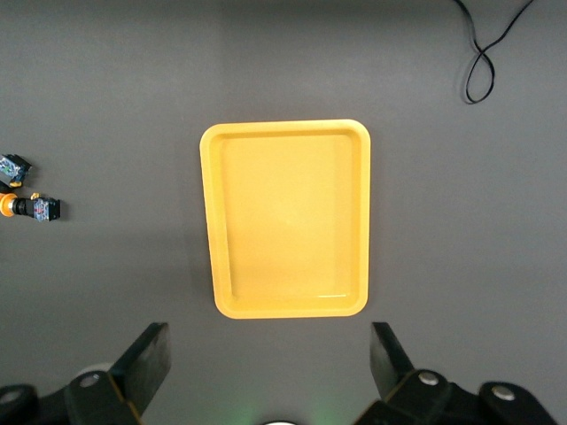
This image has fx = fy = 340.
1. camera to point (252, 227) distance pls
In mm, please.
about 592 mm
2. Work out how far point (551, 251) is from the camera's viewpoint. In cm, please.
about 59.0 cm
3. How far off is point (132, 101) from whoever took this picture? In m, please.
about 0.549 m
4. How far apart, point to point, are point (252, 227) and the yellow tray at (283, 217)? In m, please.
about 0.057 m
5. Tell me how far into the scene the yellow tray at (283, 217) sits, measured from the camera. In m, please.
about 0.587 m
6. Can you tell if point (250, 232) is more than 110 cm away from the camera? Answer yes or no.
no
